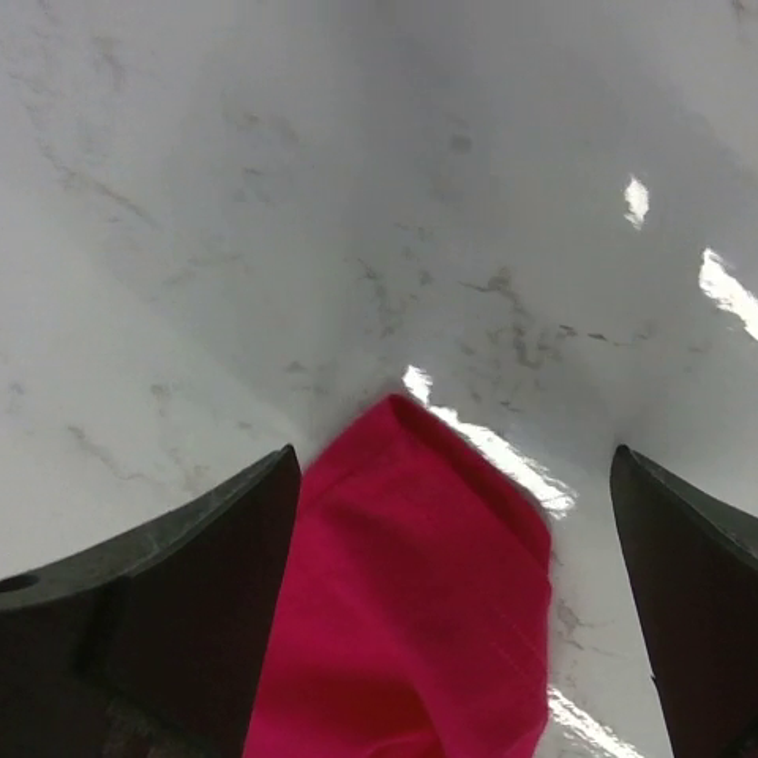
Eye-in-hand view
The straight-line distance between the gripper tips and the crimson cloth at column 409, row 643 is 6 cm.
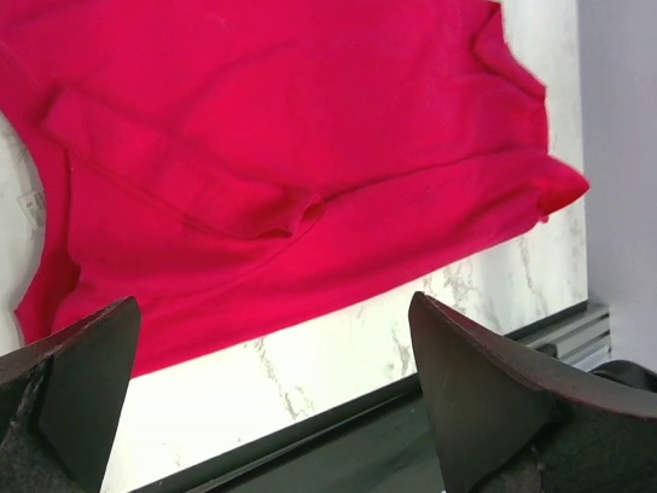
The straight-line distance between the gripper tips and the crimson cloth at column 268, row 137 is 25 cm.
